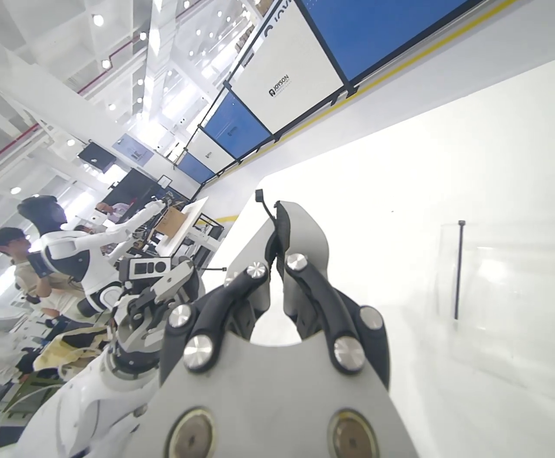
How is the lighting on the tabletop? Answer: Very bright, nearly washed out
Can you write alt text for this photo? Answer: A grey robotic gripper reaches over a white table in a bright workspace, with blue and white panels and other robots in the background.
Of the surface at (x=438, y=337) and the strap at pixel (x=215, y=269), which lies nearer to the camera? Use a full sentence. Answer: Weighing the surface at (x=438, y=337) against the strap at pixel (x=215, y=269) for camera distance, the nearer is the surface at (x=438, y=337).
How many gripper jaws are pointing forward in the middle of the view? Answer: There are two gripper jaws.
What's the spatial distance between the surface at (x=455, y=250) and the surface at (x=321, y=68) (centimeters)? A rough figure will do. Use a full sentence. Answer: In the real scene, the surface at (x=455, y=250) and the surface at (x=321, y=68) are separated by 254 cm, point to point.
